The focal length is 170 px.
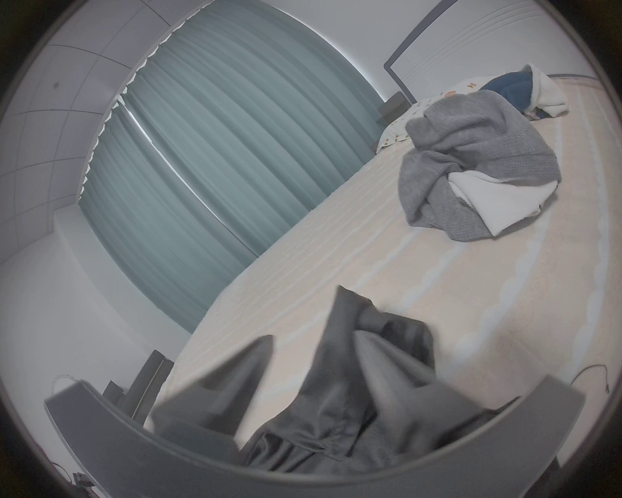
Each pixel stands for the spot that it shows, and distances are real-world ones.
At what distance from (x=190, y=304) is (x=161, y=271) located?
1.668 ft

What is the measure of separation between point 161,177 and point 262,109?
3.553 feet

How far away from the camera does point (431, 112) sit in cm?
15.5

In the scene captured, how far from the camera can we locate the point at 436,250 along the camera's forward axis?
16.8 cm

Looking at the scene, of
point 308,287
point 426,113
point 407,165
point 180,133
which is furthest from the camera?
point 180,133

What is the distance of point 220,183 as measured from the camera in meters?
1.22

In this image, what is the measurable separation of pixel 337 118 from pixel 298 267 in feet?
4.20

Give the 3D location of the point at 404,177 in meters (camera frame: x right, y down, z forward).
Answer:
(0.147, -0.112, 0.229)

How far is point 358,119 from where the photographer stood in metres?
1.11

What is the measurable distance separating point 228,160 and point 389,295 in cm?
144.4

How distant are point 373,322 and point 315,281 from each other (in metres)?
0.20

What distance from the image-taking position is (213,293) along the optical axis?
1.60m

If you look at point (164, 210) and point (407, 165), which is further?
point (164, 210)

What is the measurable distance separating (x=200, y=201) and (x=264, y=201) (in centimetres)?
57.9

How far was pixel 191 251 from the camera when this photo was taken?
1.41 metres

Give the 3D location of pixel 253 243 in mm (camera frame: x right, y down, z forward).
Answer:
(-495, -45, 1424)

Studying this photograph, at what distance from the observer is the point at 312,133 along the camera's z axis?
113.3cm

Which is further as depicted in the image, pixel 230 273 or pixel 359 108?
pixel 230 273

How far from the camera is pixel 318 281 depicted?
31.5 centimetres

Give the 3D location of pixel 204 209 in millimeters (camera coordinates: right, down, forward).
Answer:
(-913, -339, 1286)

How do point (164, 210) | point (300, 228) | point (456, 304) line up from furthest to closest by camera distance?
point (164, 210) → point (300, 228) → point (456, 304)

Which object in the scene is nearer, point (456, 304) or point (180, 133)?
point (456, 304)

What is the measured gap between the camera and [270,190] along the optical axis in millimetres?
1269
